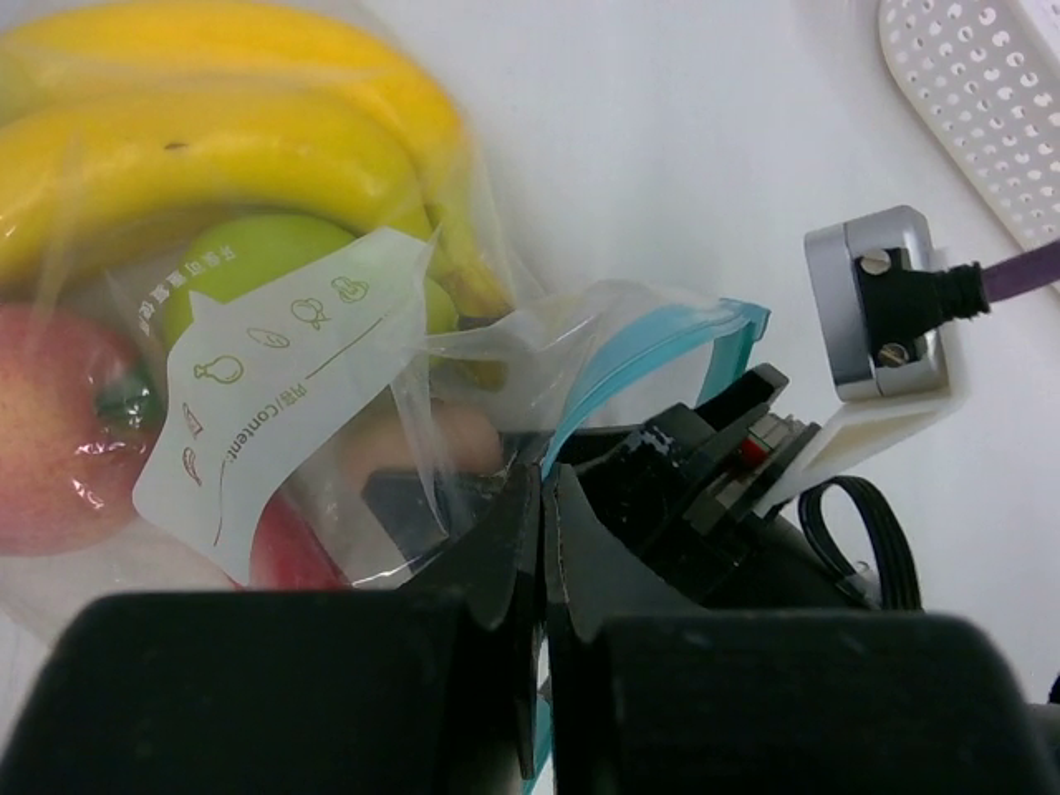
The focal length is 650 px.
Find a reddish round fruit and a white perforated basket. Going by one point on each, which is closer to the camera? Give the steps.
Reddish round fruit: at (72, 462), depth ≈ 19.0 cm
White perforated basket: at (973, 62), depth ≈ 30.3 cm
Depths: 19.0 < 30.3
Answer: reddish round fruit
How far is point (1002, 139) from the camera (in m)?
0.322
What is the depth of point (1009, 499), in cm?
35.6
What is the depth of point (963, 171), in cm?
35.5
